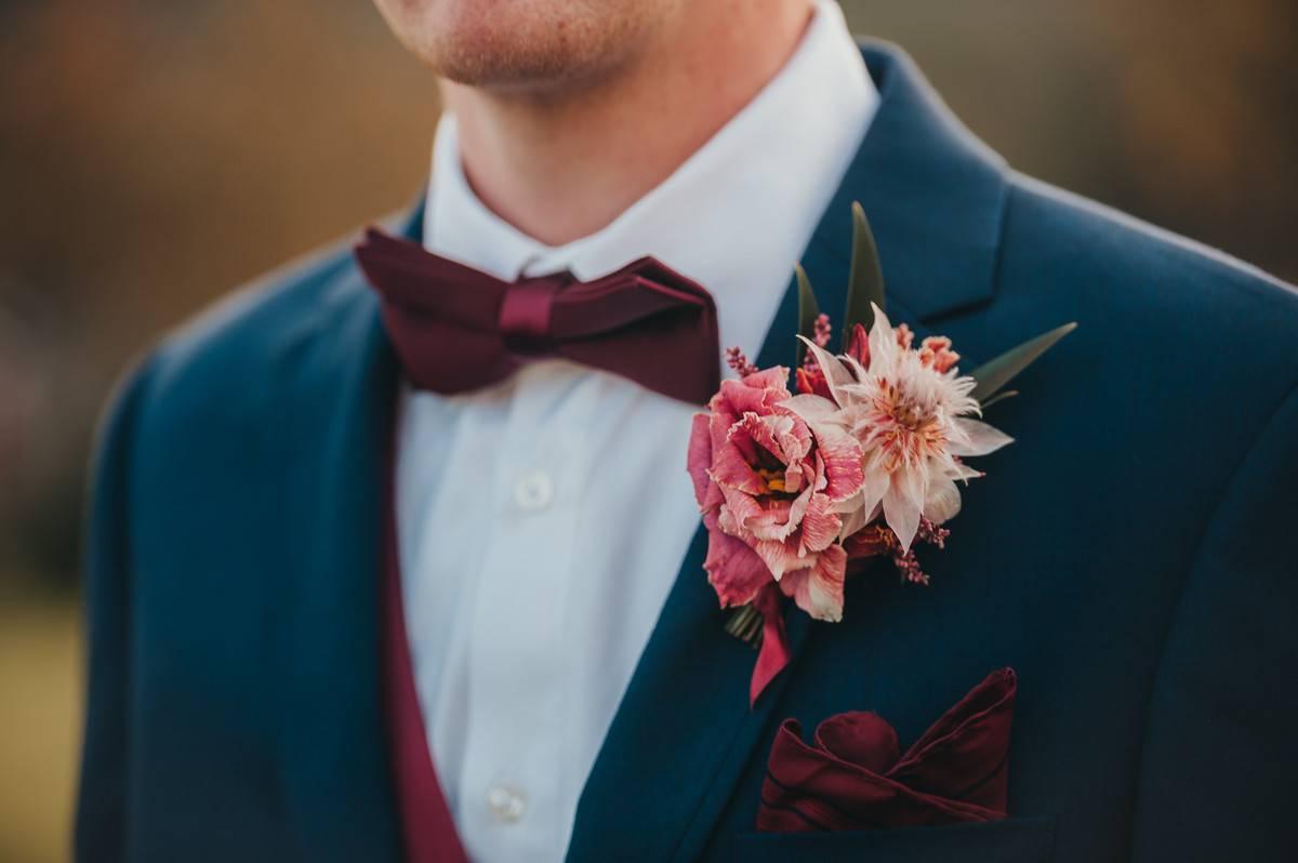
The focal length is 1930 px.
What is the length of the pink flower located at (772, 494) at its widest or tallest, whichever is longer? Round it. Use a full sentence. The true length of the pink flower located at (772, 494), not its pixel size, is 8 centimeters.
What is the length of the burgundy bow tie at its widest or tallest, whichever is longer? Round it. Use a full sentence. The true length of the burgundy bow tie, not its pixel size, is 12 centimeters.
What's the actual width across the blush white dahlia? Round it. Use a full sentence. The true width of the blush white dahlia is 7 centimeters.
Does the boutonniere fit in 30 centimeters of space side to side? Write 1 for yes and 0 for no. 1
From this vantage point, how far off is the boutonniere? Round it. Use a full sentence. The distance from the camera to the boutonniere is 58 centimeters.
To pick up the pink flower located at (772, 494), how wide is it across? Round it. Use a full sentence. The real width of the pink flower located at (772, 494) is roughly 5 centimeters.
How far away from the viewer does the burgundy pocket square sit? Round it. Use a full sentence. The scene depth at the burgundy pocket square is 60 centimeters.
